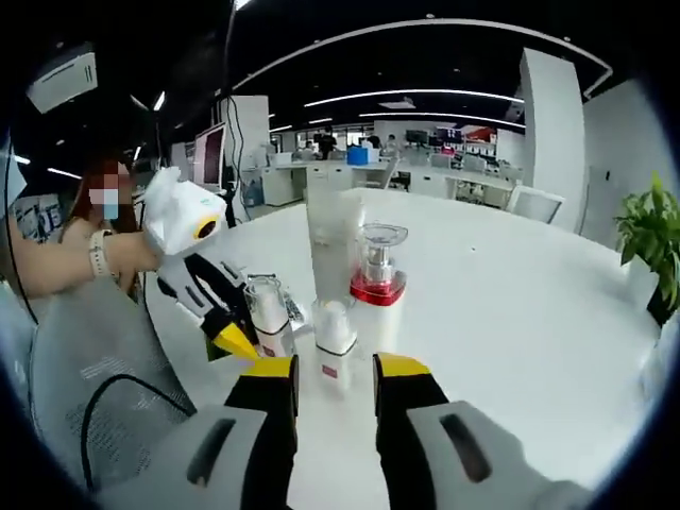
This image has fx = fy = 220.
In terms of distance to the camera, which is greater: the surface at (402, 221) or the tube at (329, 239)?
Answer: surface at (402, 221)
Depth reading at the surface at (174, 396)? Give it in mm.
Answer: 173
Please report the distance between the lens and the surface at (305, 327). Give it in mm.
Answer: 293
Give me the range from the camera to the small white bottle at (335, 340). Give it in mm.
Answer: 175
